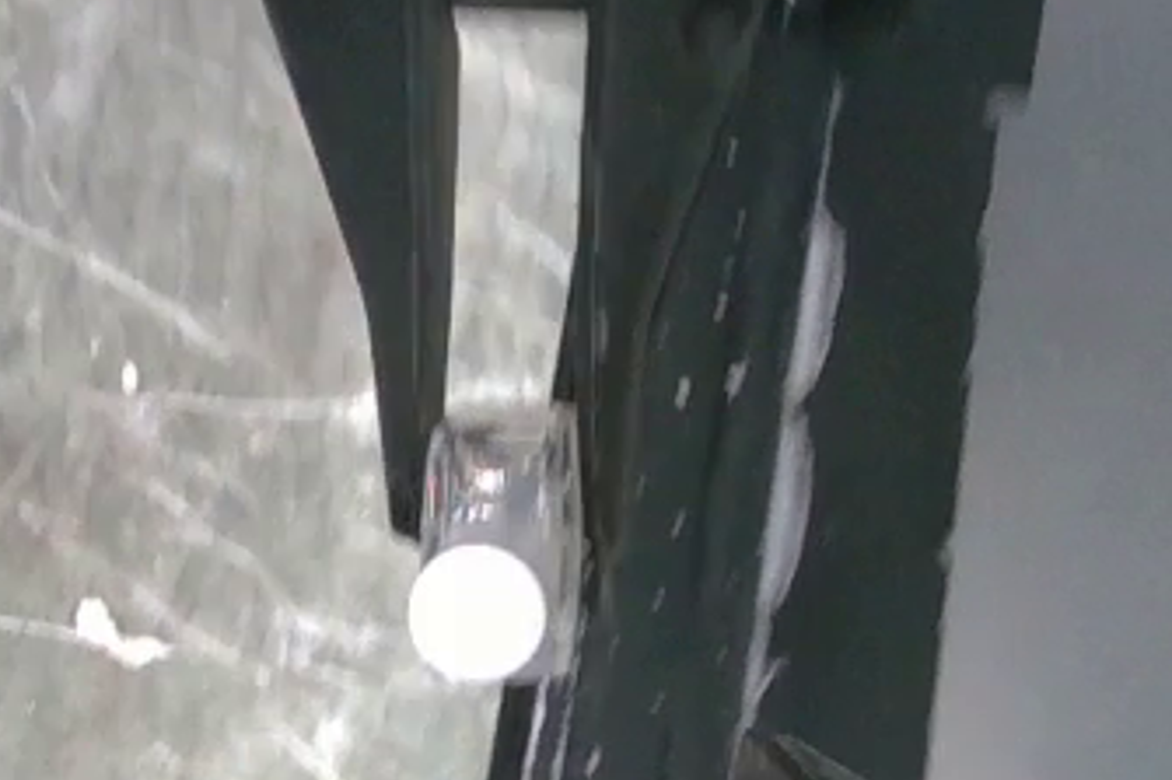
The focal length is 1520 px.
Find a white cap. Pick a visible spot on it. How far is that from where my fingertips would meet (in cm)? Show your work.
Where the fingertips would meet: at (305, 760), depth ≈ 14.9 cm
White cap: at (477, 592), depth ≈ 19.4 cm
Forward = object depth - fingertip depth = 19.4 - 14.9 = 4.5 cm
Right of the fingertips ≈ 2.0 cm
Down from the fingertips ≈ -1.6 cm
Total distance = √(forward² + right² + down²) = √(4.5² + 2.0² + (-1.6)²) = 5.2 cm
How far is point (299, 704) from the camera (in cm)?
46.4
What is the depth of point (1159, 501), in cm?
45.3
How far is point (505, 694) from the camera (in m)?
0.468
